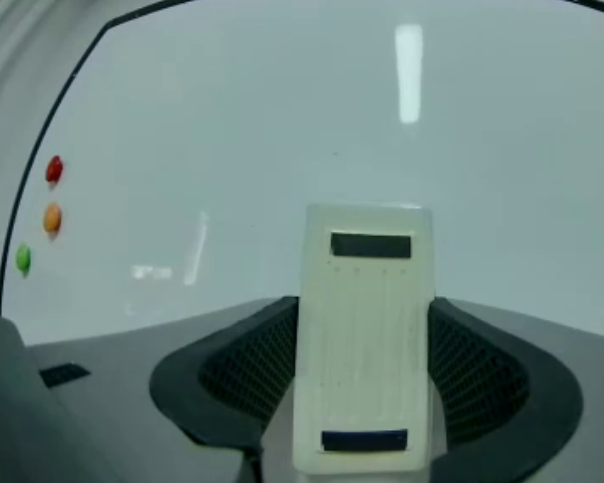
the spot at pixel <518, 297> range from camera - 10 cm
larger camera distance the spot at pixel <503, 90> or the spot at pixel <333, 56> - the spot at pixel <333, 56>
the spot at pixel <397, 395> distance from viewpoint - 9 cm
